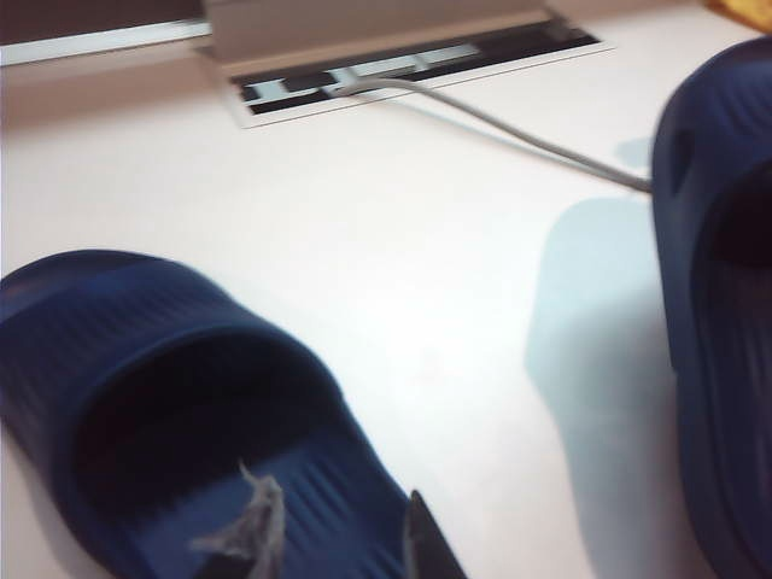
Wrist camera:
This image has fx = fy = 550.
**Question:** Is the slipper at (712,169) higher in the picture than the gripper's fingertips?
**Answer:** Yes.

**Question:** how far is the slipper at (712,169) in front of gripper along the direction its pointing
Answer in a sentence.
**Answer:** Along where the gripper points, the separation between its tips and the slipper at (712,169) is 14.1 centimeters.

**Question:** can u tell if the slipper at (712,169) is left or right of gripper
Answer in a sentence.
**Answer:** In the photo, the slipper at (712,169) is found to the right of the gripper.

